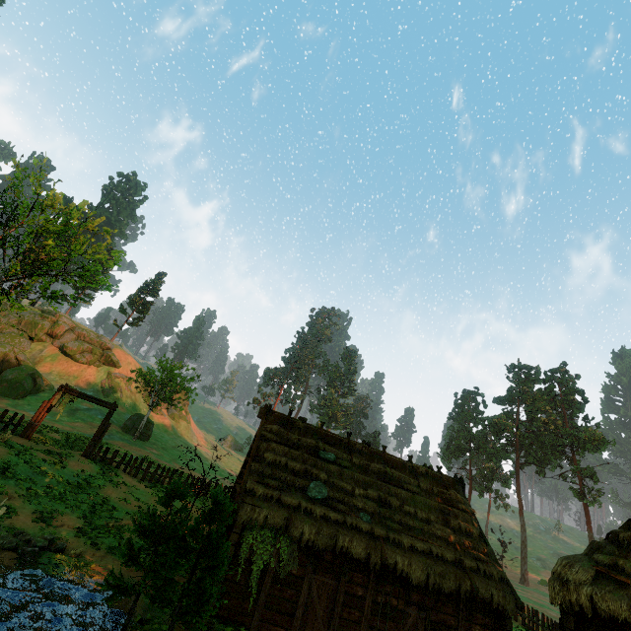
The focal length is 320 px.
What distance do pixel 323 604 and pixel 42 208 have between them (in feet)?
88.3

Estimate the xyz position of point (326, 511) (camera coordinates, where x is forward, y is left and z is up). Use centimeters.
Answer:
(1317, -47, -817)

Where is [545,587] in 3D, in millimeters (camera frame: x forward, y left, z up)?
(49094, -35823, -42267)

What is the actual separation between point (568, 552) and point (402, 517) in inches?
3608

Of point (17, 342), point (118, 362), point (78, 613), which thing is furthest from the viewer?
point (118, 362)

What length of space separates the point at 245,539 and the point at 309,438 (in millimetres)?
5968

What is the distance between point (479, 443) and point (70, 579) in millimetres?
62015

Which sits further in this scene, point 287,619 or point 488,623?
point 488,623

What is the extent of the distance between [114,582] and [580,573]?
13.8 m

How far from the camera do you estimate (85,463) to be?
20.1m

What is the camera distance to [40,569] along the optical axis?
1090 centimetres

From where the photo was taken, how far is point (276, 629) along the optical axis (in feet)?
36.6

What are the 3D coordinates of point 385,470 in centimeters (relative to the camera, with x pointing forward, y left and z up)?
(1695, -373, -834)

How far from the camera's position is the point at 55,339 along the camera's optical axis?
46.6m

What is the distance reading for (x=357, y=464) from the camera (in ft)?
54.9

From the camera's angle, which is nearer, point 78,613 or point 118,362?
point 78,613

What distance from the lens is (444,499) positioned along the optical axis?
17.0 m

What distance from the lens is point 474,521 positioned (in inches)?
643

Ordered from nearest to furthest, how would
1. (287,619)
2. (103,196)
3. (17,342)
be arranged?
(287,619) < (17,342) < (103,196)

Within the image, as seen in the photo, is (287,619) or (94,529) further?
(94,529)

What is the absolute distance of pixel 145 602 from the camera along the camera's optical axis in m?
10.5

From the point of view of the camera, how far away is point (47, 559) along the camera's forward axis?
37.1ft

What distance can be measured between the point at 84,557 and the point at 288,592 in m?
8.02
